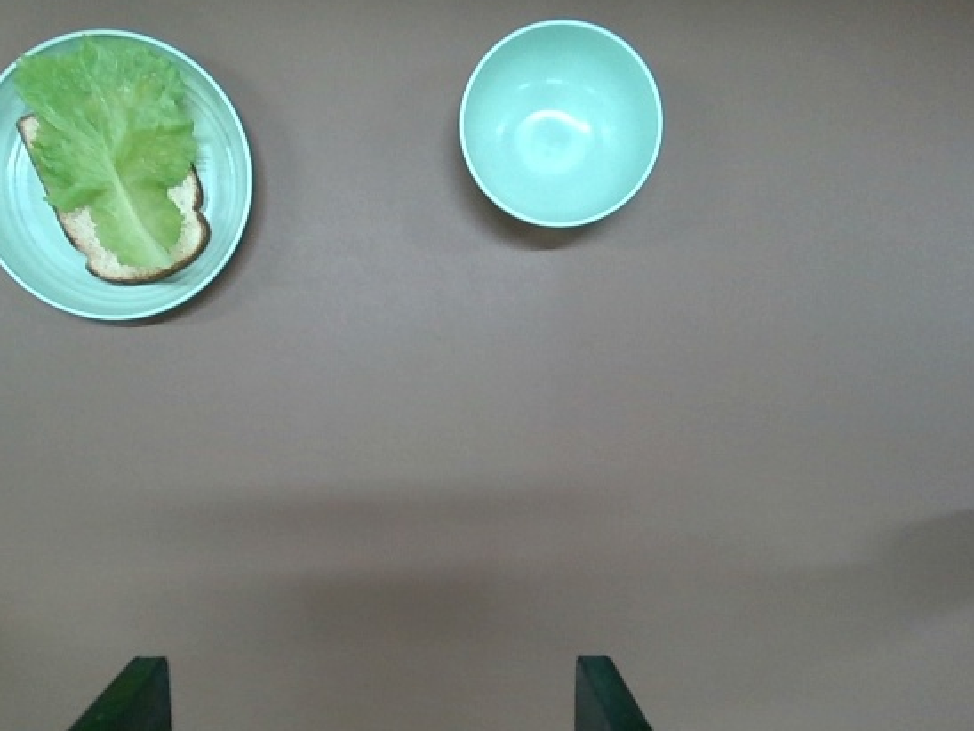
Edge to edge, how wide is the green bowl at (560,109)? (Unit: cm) ~13.6 cm.
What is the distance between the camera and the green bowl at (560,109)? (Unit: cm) ~49.5 cm.
